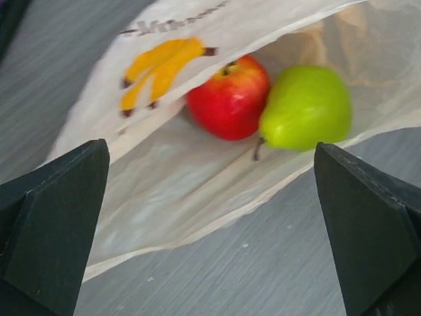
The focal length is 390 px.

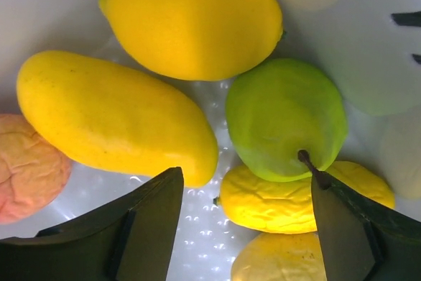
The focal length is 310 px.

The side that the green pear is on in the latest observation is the right.
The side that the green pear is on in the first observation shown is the right.
